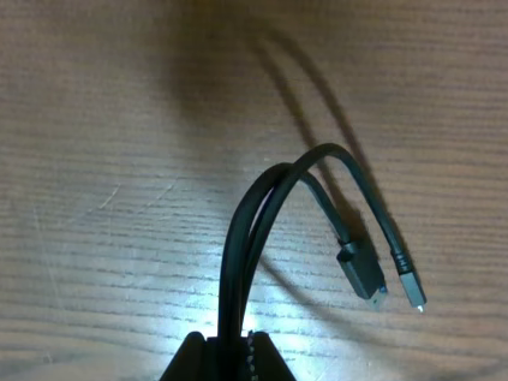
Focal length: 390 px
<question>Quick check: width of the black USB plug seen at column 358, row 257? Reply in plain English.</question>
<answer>Maybe 16mm.</answer>
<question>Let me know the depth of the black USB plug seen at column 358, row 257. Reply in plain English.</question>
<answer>175mm.</answer>
